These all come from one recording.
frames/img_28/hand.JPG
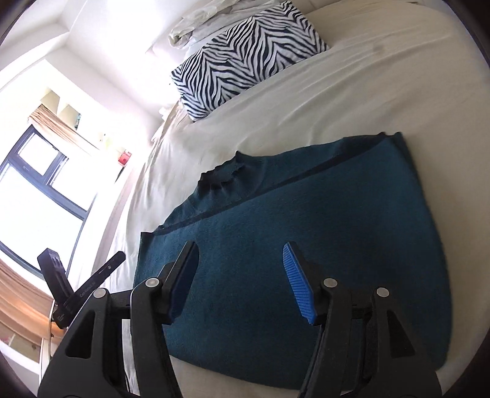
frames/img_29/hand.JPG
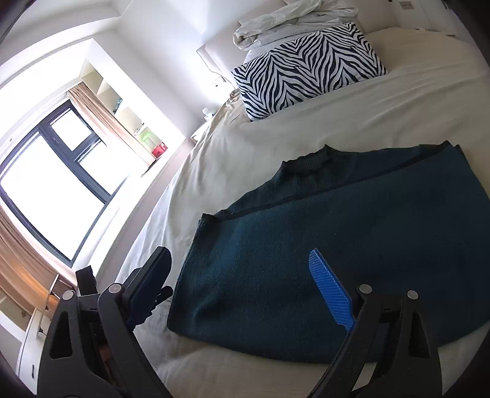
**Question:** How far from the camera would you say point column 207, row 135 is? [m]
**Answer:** About 1.036 m

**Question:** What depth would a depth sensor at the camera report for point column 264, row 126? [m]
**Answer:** About 0.616 m

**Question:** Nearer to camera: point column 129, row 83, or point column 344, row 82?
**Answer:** Point column 344, row 82

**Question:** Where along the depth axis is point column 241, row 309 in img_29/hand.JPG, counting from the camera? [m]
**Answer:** About 0.223 m

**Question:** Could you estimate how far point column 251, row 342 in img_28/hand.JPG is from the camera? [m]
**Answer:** About 0.144 m

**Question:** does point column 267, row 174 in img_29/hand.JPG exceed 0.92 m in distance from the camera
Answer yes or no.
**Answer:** No

